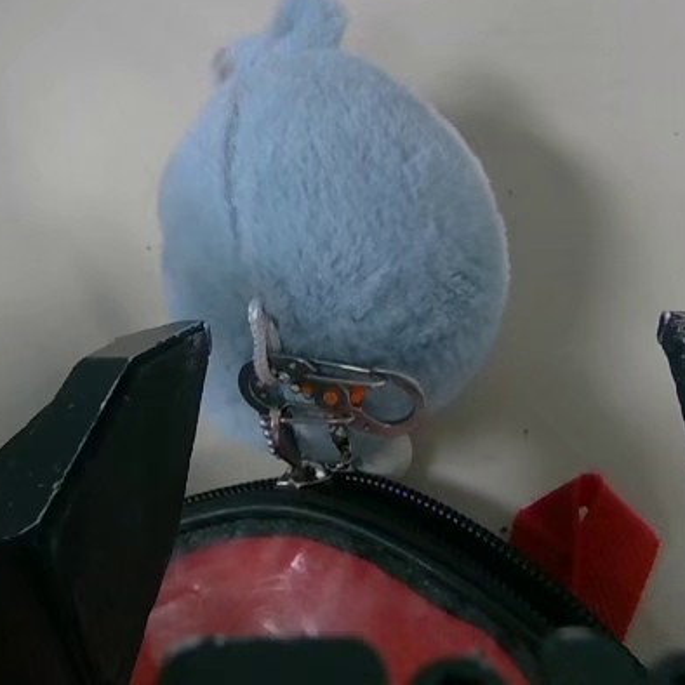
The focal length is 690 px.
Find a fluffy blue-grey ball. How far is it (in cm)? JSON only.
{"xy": [329, 259], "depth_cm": 11.1}
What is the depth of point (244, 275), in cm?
11.6
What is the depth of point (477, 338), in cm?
12.0
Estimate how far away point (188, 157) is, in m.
0.13
